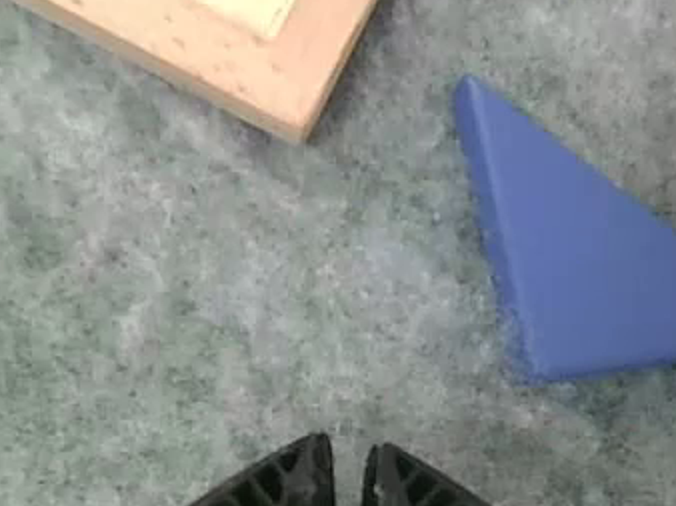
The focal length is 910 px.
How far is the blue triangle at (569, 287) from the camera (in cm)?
14.6
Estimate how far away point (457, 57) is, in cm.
15.0
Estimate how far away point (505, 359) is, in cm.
14.6
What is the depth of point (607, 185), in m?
0.14
